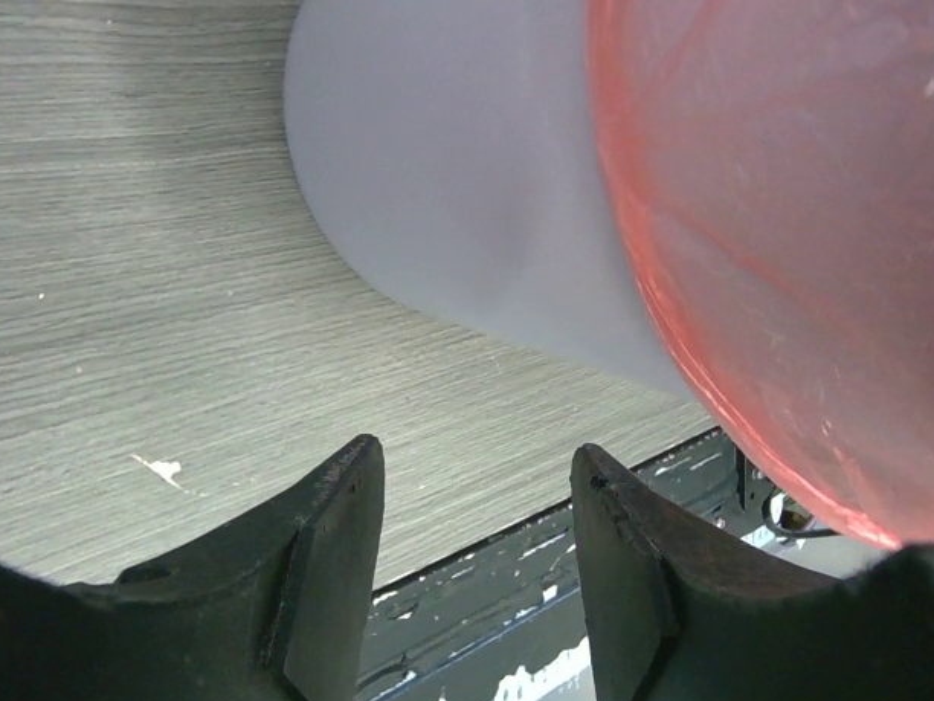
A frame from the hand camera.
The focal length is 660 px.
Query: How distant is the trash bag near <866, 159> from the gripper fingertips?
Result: 0.093m.
